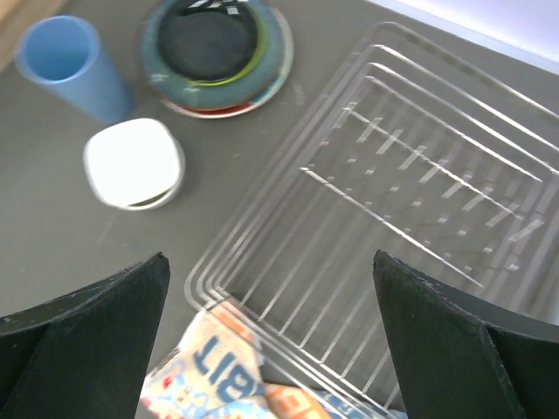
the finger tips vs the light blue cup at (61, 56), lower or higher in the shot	lower
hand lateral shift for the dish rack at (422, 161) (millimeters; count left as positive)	-208
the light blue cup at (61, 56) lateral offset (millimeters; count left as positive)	+272
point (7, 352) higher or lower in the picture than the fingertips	lower
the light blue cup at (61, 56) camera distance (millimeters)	430
